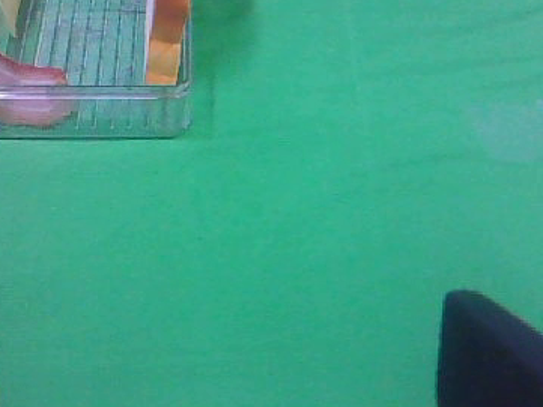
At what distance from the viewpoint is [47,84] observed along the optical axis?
1.467 ft

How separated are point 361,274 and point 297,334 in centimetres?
5.1

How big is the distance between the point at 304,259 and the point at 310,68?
0.15m

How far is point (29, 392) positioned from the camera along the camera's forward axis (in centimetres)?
35.7

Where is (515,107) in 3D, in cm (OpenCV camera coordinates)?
(15.4, -6.2, 49.2)

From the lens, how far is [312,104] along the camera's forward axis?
0.48 m

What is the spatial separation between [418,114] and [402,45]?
63 millimetres

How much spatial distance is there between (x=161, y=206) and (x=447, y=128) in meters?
0.18

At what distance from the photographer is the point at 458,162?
18.13 inches

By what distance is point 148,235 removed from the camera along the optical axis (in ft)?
1.35

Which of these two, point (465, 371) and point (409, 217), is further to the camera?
point (409, 217)

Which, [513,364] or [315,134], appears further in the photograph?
[315,134]

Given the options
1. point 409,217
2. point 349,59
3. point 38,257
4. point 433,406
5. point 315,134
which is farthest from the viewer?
point 349,59

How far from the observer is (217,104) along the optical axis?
0.47 metres

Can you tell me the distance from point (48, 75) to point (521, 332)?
393 millimetres

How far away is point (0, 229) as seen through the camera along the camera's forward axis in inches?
16.05

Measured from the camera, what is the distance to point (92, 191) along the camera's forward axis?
1.402ft

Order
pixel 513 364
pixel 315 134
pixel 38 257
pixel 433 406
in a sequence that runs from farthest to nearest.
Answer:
pixel 315 134, pixel 38 257, pixel 433 406, pixel 513 364

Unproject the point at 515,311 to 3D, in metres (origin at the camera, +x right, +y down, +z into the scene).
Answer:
(0.124, 0.055, 0.405)

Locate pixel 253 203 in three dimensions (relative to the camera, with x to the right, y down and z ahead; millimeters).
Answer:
(-10, 0, 431)

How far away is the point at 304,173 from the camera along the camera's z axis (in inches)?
17.59

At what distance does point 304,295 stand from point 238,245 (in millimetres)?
45
